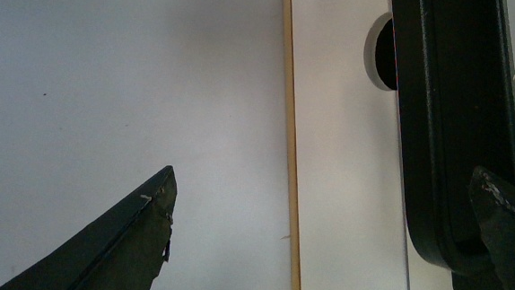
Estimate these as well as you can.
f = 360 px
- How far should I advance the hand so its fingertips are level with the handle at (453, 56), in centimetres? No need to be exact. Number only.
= 4
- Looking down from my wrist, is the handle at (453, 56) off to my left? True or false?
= False.
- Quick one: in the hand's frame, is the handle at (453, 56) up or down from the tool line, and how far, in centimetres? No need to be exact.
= up by 2
